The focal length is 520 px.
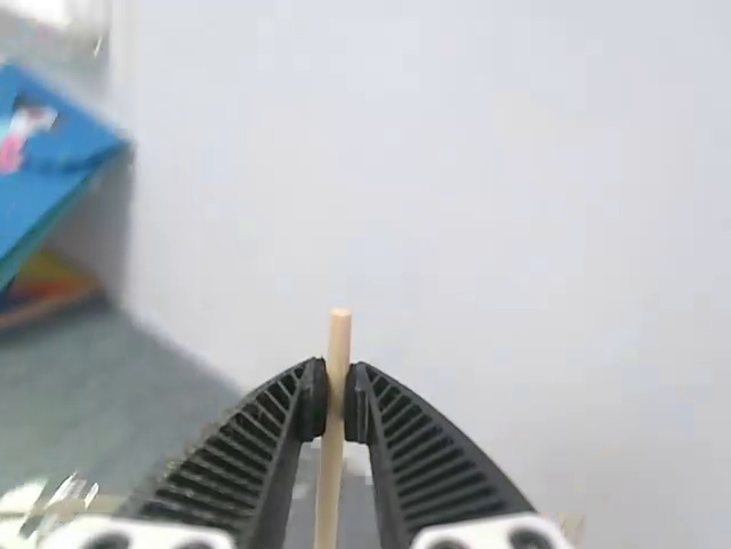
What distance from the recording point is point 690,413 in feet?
1.083

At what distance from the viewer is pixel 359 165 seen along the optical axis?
381mm

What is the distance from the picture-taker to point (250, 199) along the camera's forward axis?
0.442 metres

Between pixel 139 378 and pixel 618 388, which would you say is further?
pixel 139 378

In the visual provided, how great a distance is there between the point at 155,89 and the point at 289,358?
0.264m

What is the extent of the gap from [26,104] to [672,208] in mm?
543

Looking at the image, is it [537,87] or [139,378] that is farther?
[139,378]

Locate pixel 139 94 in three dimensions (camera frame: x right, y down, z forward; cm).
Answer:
(-19.2, -15.2, 45.7)

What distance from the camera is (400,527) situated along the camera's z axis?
0.079 m

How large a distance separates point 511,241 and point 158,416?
13.04 inches

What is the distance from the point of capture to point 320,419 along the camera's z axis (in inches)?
4.67

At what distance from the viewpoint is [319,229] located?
1.376ft

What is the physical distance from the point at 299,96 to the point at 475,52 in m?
0.132

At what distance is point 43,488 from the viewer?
0.380 metres

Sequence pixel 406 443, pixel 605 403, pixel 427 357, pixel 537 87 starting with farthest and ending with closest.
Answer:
pixel 427 357
pixel 605 403
pixel 537 87
pixel 406 443

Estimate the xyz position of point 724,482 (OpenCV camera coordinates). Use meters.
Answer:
(0.237, 0.139, 0.334)

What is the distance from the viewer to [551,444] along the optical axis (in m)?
0.387
